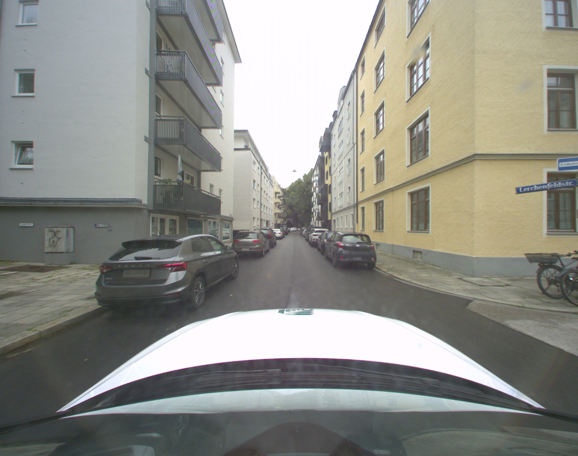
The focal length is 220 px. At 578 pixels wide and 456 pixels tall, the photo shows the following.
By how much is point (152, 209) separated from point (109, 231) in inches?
63.8

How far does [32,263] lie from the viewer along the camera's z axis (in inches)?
321

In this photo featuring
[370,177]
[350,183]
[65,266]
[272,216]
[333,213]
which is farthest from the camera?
[272,216]

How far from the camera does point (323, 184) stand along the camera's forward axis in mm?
36621

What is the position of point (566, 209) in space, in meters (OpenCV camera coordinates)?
(9.35, -0.59, 7.40)

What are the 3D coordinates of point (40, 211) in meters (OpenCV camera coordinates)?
(-9.71, -0.58, 8.30)

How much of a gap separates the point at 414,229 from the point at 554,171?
5.91 m

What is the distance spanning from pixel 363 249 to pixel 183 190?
785 centimetres

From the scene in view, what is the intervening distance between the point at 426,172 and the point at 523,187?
412 centimetres

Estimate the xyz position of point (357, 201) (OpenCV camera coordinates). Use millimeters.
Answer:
(5874, -2255, 19624)

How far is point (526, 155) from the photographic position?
692 centimetres

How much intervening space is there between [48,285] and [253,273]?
17.3ft

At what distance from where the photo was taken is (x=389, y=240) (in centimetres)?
1316

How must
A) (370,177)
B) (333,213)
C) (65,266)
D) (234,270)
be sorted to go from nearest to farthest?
(234,270), (65,266), (370,177), (333,213)

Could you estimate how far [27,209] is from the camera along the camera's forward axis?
27.4 feet

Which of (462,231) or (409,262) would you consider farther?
(409,262)

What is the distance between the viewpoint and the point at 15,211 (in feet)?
27.3

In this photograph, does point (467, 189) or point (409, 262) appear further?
point (409, 262)

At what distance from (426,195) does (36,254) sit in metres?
16.2

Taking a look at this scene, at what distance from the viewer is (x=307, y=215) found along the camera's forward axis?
71.2 metres

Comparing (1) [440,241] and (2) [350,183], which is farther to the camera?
(2) [350,183]

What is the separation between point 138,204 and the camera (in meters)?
8.49

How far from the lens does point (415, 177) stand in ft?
34.1
